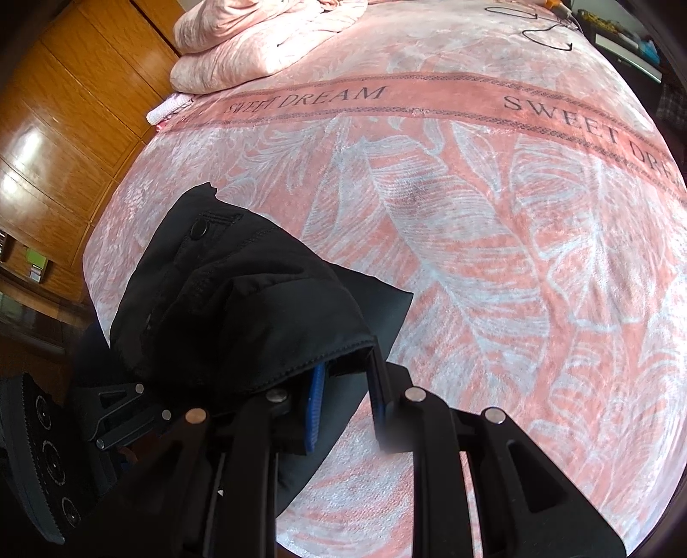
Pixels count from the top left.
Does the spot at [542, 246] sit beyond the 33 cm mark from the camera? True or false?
false
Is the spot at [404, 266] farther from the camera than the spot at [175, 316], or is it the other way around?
the spot at [404, 266]
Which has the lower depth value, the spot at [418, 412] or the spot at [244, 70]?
the spot at [418, 412]
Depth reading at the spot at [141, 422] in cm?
11.6 cm
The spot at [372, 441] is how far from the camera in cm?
16.8 cm
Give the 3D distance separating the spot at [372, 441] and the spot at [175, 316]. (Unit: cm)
15.8 cm
